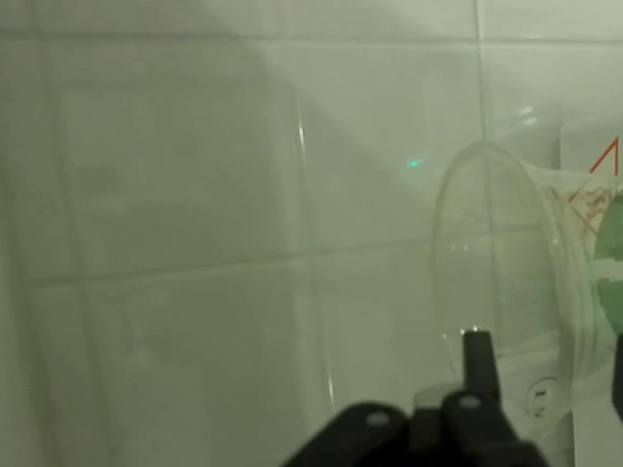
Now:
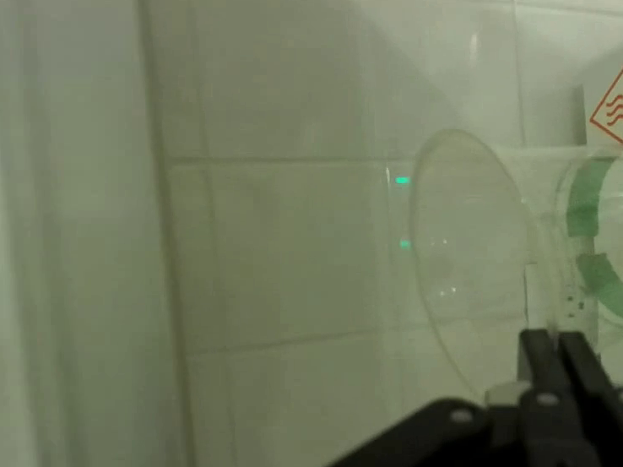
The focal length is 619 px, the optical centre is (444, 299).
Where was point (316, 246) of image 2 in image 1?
[223, 364]
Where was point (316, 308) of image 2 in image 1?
[225, 437]
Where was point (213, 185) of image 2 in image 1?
[88, 303]
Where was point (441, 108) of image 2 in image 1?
[384, 181]
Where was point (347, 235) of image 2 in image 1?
[263, 347]
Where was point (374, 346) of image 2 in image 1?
out of view
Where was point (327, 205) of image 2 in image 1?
[236, 314]
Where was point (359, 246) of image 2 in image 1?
[278, 358]
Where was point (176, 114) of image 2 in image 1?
[34, 219]
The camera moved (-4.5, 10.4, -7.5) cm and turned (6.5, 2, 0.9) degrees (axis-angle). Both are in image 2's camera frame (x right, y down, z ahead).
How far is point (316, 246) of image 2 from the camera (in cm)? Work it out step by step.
In image 1: (223, 364)
Lens distortion: small
Corrected for the turn = (223, 364) rotated by (-6.5, -2, -0.9) degrees = (195, 441)
Parallax in y = 441 - 246 = 195 px
Pixels from centre = 441 - 299 = 142 px
Depth = (focal length * move down - pixels from centre * move ahead) / parallax = (619 * 10.4 - 142 * (-7.5)) / 195 = (6437.6 - (-1065)) / 195 = 7502.6 / 195 = 38.5 cm
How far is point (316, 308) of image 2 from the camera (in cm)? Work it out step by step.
In image 1: (225, 437)
Lens distortion: small
Corrected for the turn = (225, 437) rotated by (-6.5, -2, -0.9) degrees = (195, 519)
Parallax in y = 519 - 308 = 211 px
Pixels from centre = 519 - 299 = 220 px
Depth = (focal length * move down - pixels from centre * move ahead) / parallax = (619 * 10.4 - 220 * (-7.5)) / 211 = (6437.6 - (-1650)) / 211 = 8087.6 / 211 = 38.3 cm
